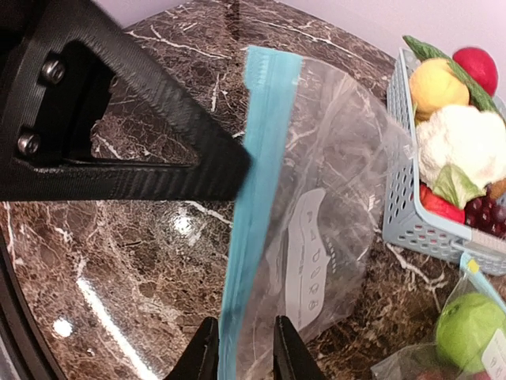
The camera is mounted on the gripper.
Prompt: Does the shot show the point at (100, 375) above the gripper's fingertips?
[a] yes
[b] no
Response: b

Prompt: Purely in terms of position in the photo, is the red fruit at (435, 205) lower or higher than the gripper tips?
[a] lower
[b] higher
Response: b

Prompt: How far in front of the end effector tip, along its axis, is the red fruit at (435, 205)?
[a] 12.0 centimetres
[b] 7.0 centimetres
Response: a

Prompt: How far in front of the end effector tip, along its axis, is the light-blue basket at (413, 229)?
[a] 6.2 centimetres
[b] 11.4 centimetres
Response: b

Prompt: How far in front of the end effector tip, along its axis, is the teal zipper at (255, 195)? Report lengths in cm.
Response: 0.8 centimetres

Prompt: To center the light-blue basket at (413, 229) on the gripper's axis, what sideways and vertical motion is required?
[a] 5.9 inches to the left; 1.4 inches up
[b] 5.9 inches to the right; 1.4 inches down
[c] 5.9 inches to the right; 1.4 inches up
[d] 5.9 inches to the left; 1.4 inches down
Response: b

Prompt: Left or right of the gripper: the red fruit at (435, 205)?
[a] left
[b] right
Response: b

